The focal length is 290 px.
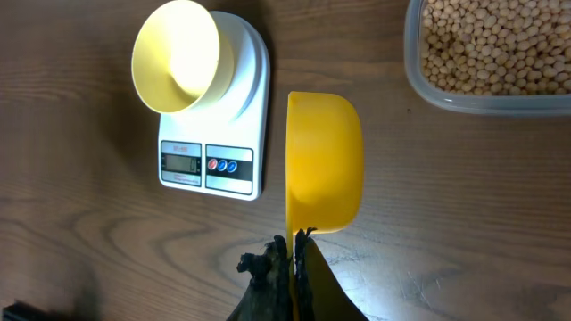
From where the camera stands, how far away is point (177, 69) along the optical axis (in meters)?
0.346

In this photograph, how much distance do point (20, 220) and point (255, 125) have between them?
53.5cm

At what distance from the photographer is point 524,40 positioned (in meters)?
0.215

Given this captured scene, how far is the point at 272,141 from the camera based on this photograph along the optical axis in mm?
344

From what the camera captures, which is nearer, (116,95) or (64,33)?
(116,95)

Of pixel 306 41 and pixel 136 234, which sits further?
pixel 136 234

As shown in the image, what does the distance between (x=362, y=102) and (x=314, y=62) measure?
72 millimetres

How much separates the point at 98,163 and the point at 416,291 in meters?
0.480

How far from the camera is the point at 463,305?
0.266 m

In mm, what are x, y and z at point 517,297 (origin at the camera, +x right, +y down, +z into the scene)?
(205, 121, 251)

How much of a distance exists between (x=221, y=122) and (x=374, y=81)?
175 mm

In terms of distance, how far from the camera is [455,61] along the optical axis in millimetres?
231

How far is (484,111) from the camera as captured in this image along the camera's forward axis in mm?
208

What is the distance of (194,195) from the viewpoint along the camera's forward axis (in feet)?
1.268

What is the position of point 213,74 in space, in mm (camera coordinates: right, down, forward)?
(-66, -81, 276)

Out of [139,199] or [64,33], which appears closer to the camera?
[139,199]

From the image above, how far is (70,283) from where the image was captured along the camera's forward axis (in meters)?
0.484

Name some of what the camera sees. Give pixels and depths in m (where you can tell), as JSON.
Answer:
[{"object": "clear tub", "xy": [416, 76]}, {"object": "yellow scoop", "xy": [326, 160], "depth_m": 0.098}, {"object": "scale", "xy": [211, 167], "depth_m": 0.356}, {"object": "bowl", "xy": [175, 54], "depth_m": 0.339}, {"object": "beans", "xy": [494, 45], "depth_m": 0.220}]
